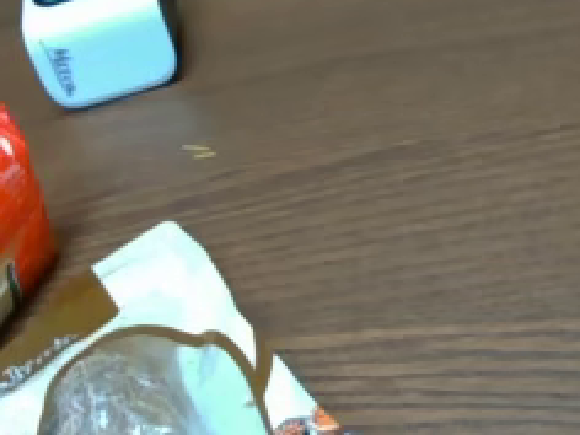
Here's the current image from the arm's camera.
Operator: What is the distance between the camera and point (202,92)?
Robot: about 50.0 cm
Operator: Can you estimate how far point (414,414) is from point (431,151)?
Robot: about 15.1 cm
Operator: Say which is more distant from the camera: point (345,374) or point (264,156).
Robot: point (264,156)
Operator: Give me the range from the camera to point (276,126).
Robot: about 44.6 cm
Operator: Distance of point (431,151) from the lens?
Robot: about 38.8 cm
